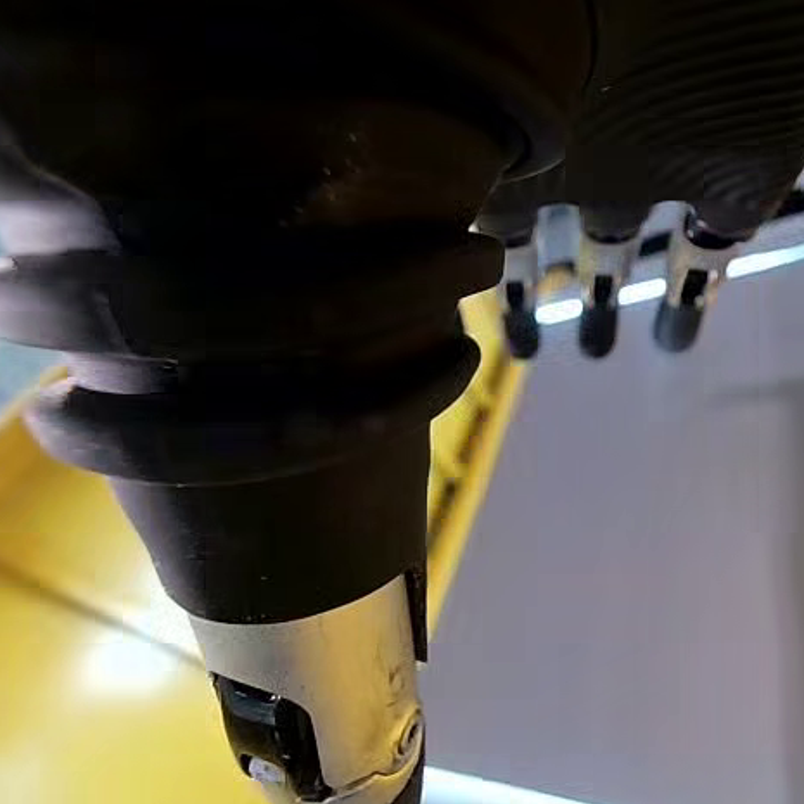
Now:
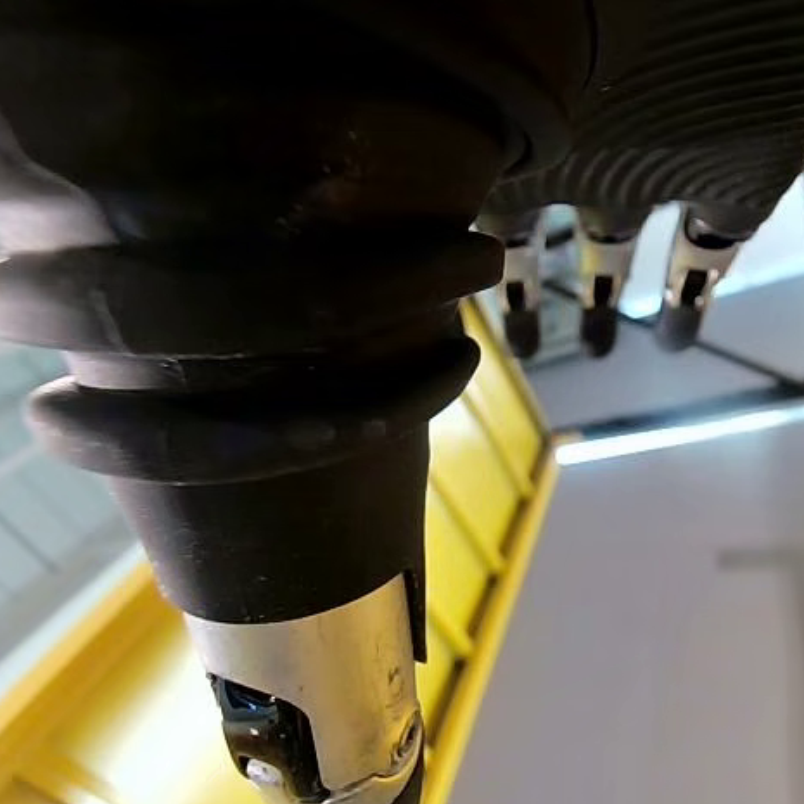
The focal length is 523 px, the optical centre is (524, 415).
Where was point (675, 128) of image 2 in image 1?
on the gripper
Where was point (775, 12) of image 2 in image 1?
on the gripper
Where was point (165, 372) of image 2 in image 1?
on the gripper
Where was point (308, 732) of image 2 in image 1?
on the gripper
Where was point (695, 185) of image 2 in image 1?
on the gripper
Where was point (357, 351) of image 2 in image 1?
on the gripper
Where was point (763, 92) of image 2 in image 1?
on the gripper
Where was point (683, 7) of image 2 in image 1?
on the gripper
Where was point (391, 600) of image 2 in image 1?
on the gripper
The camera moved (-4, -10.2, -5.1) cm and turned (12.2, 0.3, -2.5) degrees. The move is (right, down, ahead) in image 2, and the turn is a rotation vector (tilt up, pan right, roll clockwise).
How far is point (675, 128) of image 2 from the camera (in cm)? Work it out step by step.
In image 1: it moves with the camera, so can't triangulate
Depth by eye ~ 8.1 cm
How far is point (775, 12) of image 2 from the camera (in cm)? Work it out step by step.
In image 1: it moves with the camera, so can't triangulate
Depth by eye ~ 6.3 cm
